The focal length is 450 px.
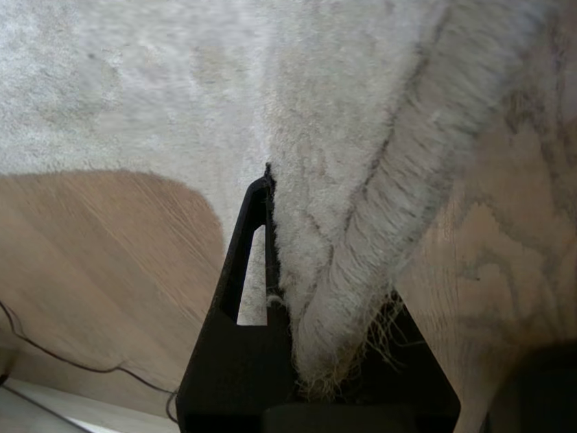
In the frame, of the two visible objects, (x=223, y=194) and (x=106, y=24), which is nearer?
(x=106, y=24)

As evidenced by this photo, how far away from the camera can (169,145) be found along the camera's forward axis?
0.375m

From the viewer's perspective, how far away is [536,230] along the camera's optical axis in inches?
13.55

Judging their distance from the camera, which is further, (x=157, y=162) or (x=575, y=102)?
(x=157, y=162)

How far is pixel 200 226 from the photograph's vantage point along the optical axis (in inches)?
18.00

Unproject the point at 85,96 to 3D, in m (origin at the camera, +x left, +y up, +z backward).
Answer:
(0.166, 0.098, -0.348)

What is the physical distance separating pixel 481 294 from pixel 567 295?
0.066 m

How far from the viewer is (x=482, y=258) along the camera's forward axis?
1.266ft

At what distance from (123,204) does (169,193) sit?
0.227 ft

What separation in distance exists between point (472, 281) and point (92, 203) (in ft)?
1.290

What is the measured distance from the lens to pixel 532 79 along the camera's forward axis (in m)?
0.271

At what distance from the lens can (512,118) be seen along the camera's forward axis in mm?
277

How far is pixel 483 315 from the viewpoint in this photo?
1.473ft

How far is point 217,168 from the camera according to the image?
15.08 inches

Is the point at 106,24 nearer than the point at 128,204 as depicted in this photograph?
Yes

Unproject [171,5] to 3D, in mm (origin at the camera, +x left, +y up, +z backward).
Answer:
(74, 133, -273)

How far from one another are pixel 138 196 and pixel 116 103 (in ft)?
0.396
